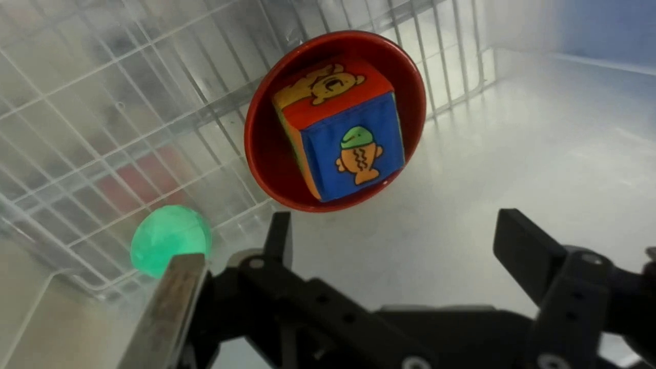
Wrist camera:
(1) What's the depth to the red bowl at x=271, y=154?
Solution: 30.5 cm.
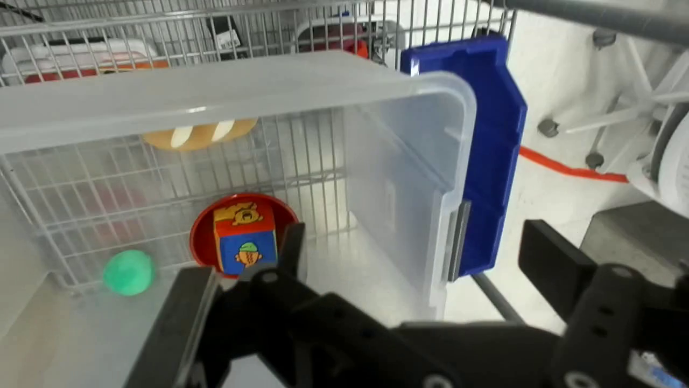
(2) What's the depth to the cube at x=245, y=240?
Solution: 52.6 cm.
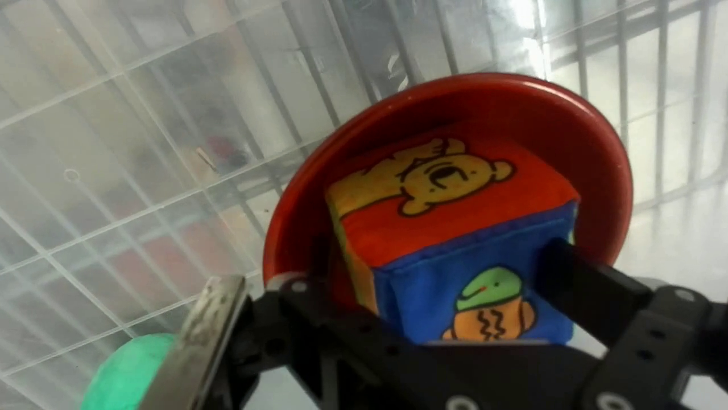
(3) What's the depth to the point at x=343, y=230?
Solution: 14.0 cm.
